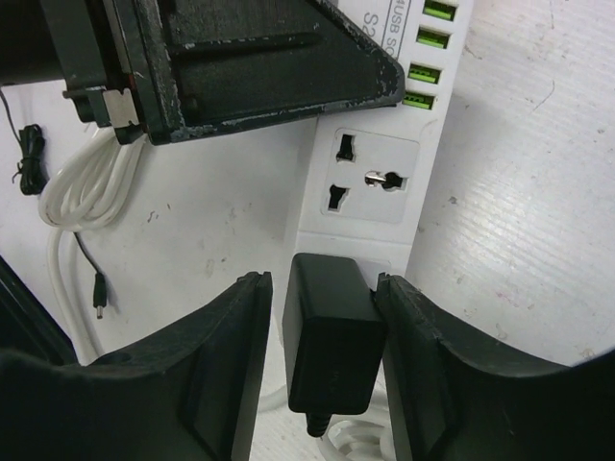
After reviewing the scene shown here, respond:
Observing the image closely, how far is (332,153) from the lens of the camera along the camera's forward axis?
15.4cm

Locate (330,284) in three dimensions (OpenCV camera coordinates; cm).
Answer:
(0.8, 1.8, 14.1)

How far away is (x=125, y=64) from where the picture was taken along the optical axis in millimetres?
110

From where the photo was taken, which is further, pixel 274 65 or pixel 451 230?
pixel 451 230

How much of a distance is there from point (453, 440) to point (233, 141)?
24.3 cm

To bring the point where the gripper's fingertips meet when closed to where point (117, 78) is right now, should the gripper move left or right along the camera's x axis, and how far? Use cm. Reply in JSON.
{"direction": "left", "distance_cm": 5.5}

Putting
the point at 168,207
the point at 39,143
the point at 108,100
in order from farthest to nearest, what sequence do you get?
the point at 39,143 > the point at 168,207 > the point at 108,100

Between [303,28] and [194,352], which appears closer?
[194,352]

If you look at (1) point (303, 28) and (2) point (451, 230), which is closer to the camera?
(1) point (303, 28)

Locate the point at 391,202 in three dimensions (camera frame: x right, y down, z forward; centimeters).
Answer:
(3.3, -1.1, 16.0)

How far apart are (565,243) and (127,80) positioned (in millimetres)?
194

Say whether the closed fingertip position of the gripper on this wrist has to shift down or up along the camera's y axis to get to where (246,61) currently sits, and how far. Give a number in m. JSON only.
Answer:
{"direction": "up", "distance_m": 0.068}

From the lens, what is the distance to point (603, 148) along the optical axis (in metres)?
0.190

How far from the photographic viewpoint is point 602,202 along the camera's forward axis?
0.188 meters

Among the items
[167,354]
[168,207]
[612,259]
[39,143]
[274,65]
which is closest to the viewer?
[167,354]

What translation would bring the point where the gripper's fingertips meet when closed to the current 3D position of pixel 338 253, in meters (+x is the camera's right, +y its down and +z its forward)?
(0.007, -0.009, 0.017)

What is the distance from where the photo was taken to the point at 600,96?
19.4cm

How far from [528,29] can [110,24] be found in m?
0.204

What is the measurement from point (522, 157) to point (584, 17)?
7.9 cm

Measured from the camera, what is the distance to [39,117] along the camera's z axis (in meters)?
0.357

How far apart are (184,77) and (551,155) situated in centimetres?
17.5

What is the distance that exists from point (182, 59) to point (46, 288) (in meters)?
0.283

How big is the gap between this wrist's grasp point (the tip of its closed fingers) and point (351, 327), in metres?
0.029

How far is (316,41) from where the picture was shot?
0.131 meters

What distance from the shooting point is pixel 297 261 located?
15.6cm

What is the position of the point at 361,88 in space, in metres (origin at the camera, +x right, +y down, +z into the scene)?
(0.018, -0.048, 0.139)

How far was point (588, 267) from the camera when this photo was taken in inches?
7.33
